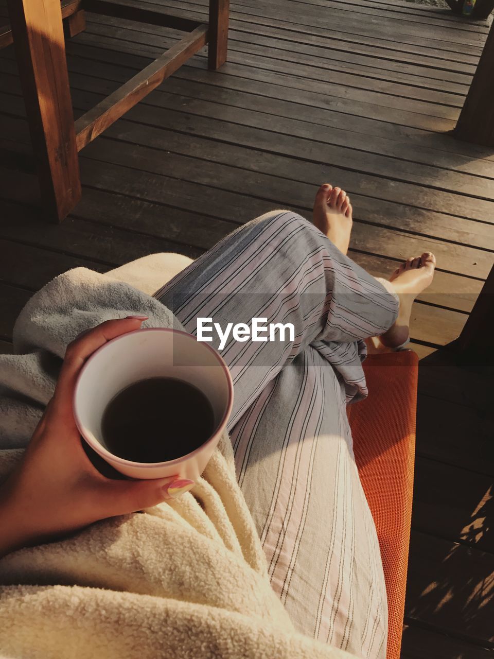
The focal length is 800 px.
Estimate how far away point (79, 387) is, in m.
0.438
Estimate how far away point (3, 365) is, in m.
0.518
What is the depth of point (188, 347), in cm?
45.8
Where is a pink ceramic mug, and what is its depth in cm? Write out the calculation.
Location: (145, 366)
Opposite edges: (74, 393), (232, 391)
Span in pixels = √((232 - 74)² + (393 - 391)²) = 158 px
Actual span ≈ 9.0 cm
Distance = focal length × actual span / span in pixels = 800 × 9.0 / 158 = 45.6 cm
